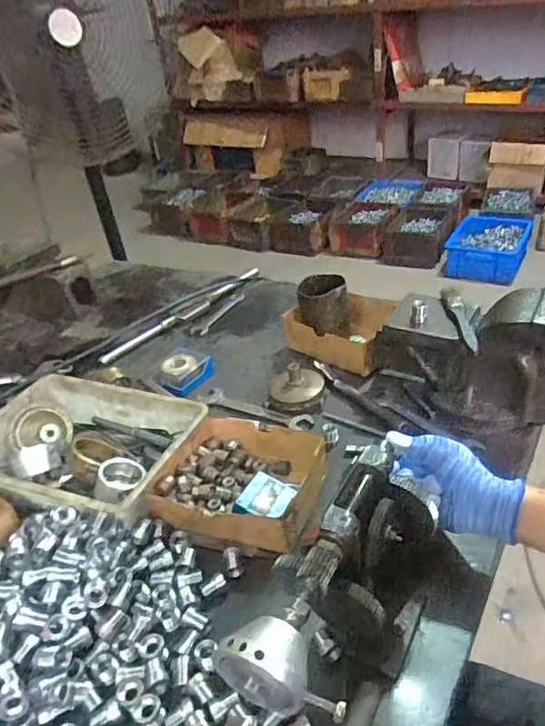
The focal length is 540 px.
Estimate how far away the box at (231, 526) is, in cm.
60.8
